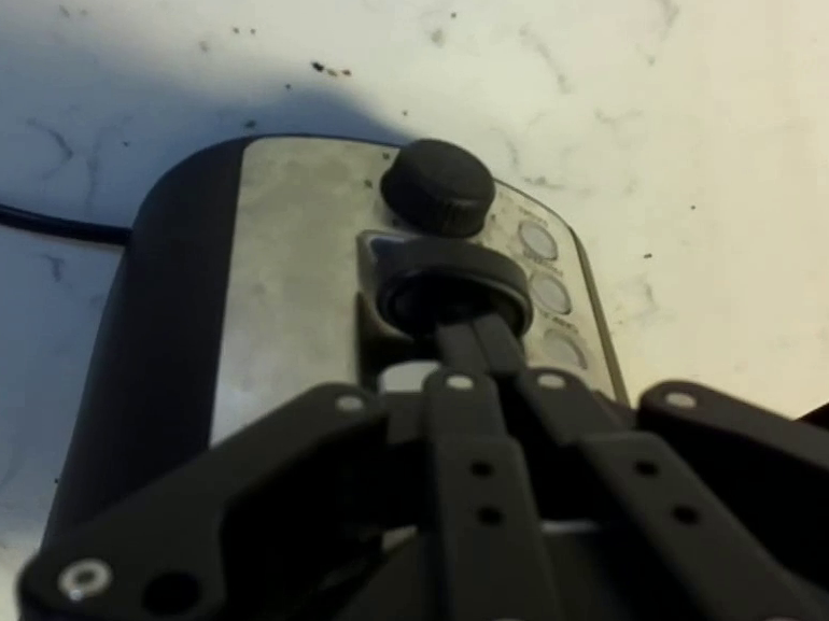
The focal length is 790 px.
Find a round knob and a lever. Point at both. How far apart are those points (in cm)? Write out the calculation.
Round knob: at (438, 188), depth ~ 20.1 cm
Lever: at (457, 263), depth ~ 18.4 cm
Difference across the image ~ 1.9 cm
Depth difference = 20.1 - 18.4 = 1.7 cm
Distance = sqrt(difference across the image**2 + depth difference**2) = sqrt(1.9**2 + 1.7**2) = 2.5 cm
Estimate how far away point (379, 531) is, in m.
0.127
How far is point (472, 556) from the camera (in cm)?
8.1
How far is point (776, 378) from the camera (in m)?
0.311
